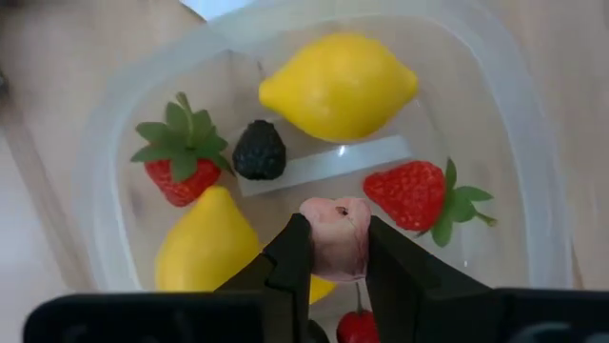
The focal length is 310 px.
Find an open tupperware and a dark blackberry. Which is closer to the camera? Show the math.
Open tupperware: at (533, 191), depth ≈ 19.5 cm
Dark blackberry: at (259, 151), depth ≈ 13.6 cm
Depths: 13.6 < 19.5
Closer: dark blackberry
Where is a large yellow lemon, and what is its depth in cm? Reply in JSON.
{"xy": [339, 86], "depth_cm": 12.5}
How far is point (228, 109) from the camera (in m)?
0.174
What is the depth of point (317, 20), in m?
0.186
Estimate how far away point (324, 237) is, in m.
0.097
